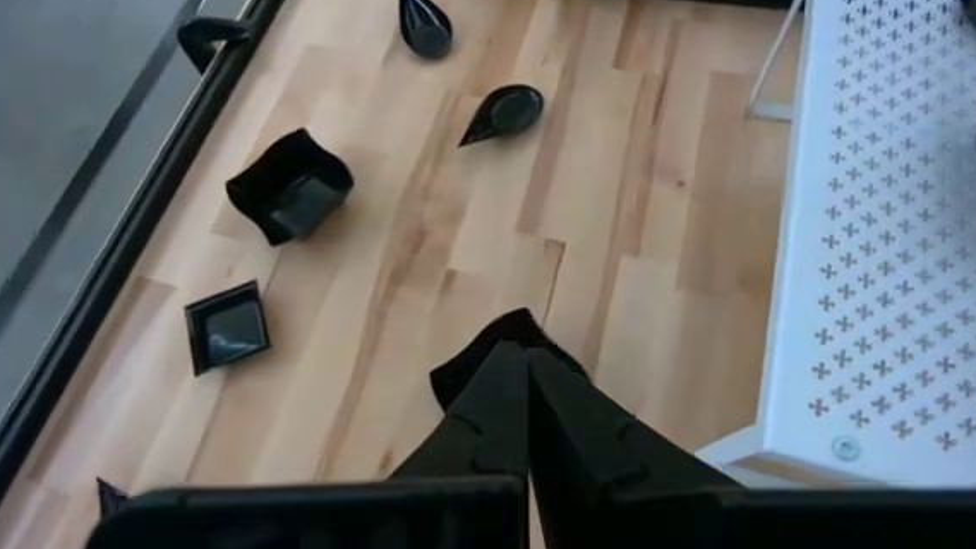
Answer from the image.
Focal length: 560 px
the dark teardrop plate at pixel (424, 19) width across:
44 mm.
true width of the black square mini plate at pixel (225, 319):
58 mm.
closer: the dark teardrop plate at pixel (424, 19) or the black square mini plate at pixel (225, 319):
The black square mini plate.
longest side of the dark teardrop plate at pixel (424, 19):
70 mm.
